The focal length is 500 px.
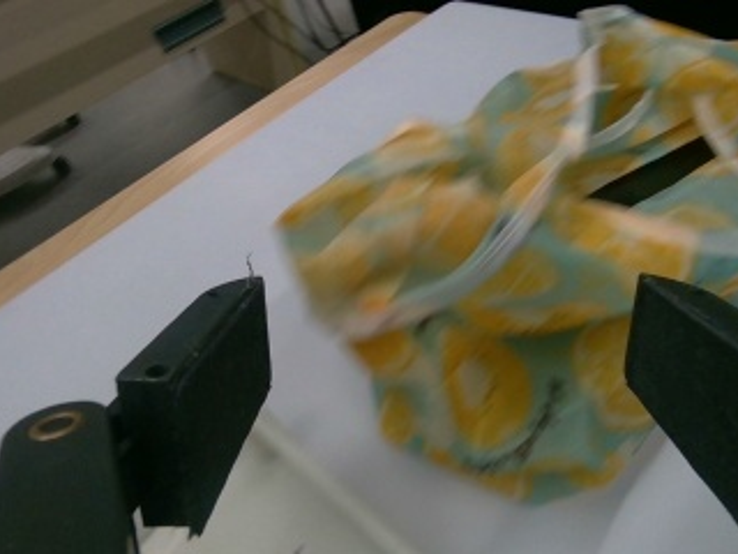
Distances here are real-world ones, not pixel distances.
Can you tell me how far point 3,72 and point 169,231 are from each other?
1.116m

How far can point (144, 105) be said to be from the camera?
6.210 feet

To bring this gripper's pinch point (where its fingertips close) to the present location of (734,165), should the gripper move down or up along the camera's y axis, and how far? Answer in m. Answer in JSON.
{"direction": "up", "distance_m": 0.059}

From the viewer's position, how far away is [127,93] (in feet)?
6.527

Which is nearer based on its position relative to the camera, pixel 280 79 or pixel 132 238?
pixel 132 238

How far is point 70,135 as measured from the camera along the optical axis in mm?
1854

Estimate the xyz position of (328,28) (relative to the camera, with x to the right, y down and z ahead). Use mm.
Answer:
(-126, -784, 1585)

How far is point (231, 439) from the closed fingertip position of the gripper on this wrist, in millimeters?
52

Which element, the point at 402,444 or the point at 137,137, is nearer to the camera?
the point at 402,444

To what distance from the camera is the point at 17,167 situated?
1.559 meters

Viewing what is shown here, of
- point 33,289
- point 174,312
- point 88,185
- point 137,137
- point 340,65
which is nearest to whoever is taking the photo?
point 174,312

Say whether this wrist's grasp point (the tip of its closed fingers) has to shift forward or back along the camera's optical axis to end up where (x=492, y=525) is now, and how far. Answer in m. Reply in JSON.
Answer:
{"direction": "forward", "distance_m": 0.096}

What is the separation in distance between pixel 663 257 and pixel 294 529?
0.191 meters

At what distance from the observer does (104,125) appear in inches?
72.68

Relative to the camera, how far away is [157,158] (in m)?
1.629

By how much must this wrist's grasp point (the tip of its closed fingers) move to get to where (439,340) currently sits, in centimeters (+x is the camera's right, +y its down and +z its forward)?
(1.1, 1.6, 7.4)

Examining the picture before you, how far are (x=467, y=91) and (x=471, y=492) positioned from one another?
1.111 feet

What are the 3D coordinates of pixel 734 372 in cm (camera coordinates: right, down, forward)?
(5.3, 1.4, 6.9)

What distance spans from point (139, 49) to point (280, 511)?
1388 mm

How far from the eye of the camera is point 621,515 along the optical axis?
0.658ft

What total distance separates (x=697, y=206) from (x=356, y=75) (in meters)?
0.362

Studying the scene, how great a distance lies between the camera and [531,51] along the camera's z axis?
454 mm

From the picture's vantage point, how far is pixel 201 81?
1922 millimetres

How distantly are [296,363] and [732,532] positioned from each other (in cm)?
21.4

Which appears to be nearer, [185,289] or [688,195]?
[688,195]

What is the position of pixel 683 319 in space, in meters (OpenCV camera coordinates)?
(0.052, 0.007, 0.080)

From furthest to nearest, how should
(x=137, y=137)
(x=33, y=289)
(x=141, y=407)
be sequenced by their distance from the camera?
(x=137, y=137) → (x=33, y=289) → (x=141, y=407)
